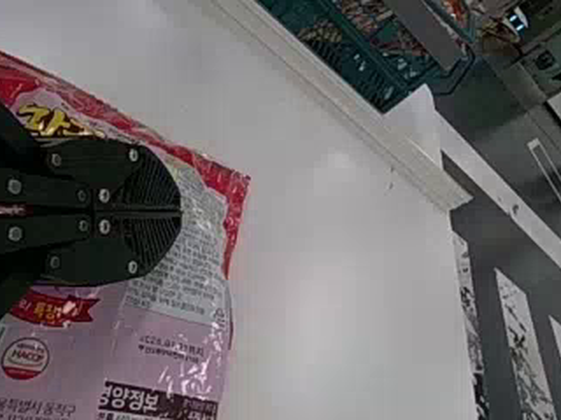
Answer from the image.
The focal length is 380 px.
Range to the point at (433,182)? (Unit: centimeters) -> 55.9 cm
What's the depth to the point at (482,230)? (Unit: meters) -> 2.706 m
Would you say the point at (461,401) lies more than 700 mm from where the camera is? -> no
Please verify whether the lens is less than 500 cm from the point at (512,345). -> yes
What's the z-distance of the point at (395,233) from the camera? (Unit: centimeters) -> 46.2 cm
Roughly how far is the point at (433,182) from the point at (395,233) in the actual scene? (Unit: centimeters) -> 14.8 cm
